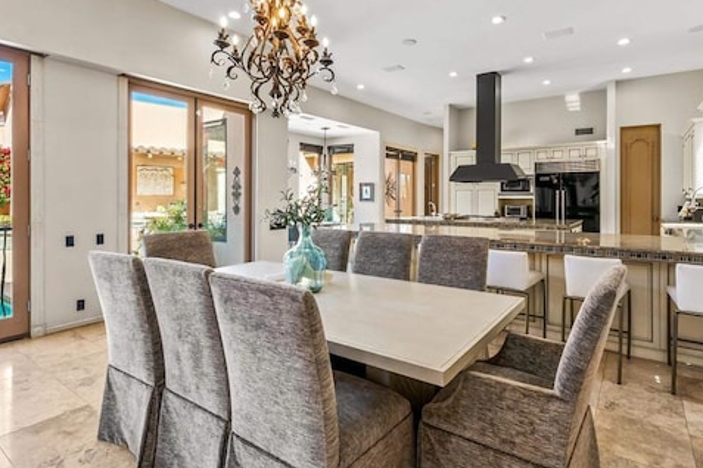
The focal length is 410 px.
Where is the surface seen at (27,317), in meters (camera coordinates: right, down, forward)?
(-2.88, 0.73, 3.78)

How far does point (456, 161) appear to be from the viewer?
8425mm

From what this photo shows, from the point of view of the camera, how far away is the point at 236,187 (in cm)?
551

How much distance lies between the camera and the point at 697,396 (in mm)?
2580

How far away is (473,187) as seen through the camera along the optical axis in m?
8.14

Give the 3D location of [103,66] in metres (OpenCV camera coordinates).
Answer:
(-2.36, -1.60, 3.88)

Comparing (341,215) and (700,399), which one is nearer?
(700,399)

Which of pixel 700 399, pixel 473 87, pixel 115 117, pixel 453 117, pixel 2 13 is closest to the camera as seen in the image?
pixel 700 399

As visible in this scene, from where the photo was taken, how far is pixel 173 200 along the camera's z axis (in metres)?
4.74

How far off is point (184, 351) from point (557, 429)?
144cm

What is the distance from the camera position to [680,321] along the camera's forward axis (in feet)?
9.88

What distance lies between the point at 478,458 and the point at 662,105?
285 inches

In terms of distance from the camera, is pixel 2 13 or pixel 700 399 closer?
pixel 700 399

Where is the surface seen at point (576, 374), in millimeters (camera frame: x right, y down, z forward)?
(750, 464, 1364)

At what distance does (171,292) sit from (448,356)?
1.11 metres

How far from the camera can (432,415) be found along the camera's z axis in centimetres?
161

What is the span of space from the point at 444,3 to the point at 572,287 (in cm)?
303

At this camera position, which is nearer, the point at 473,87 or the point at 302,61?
the point at 302,61

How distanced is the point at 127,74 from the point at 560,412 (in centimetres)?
459

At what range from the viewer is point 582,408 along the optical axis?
1501 millimetres

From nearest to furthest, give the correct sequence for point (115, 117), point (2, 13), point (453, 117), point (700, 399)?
point (700, 399)
point (2, 13)
point (115, 117)
point (453, 117)

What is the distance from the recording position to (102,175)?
13.4ft

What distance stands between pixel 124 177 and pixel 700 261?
5.01 m
